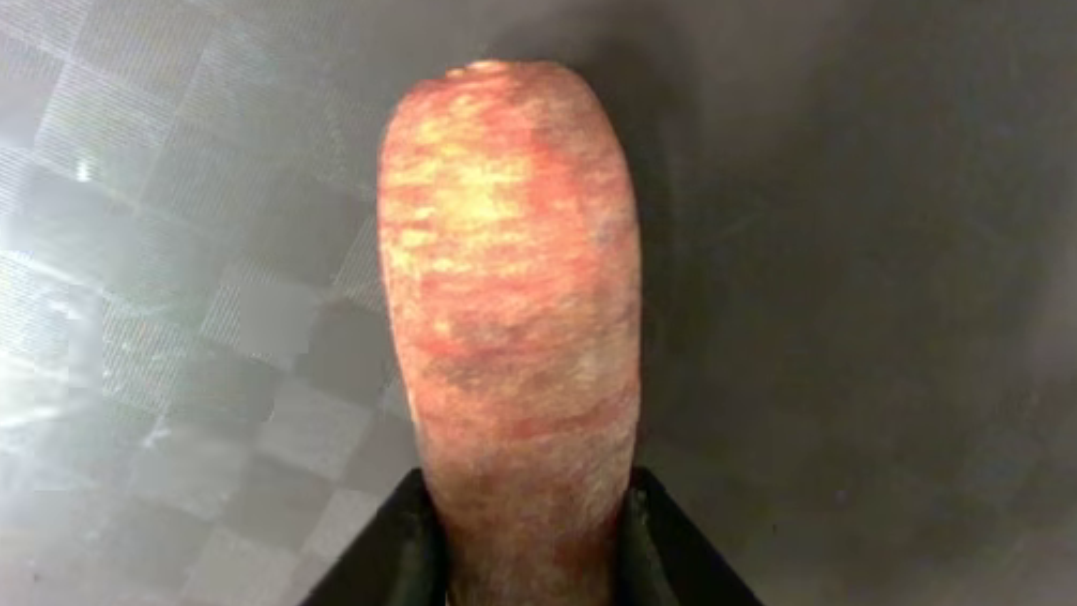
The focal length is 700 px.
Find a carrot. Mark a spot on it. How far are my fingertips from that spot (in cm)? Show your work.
Where the fingertips would meet: pixel (511, 506), depth ≈ 9.5 cm
Carrot: pixel (506, 217), depth ≈ 6.4 cm
Ahead = object depth - fingertip depth = 6.4 - 9.5 = -3.1 cm
Right of the fingertips ≈ 0.0 cm
Down from the fingertips ≈ -3.8 cm
Straight-line distance = sqrt(ahead^2 + right^2 + down^2) = sqrt((-3.1)^2 + 0.0^2 + (-3.8)^2) = 4.9 cm
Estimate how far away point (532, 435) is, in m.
0.070
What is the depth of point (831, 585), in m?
0.114
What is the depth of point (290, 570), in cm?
10.0
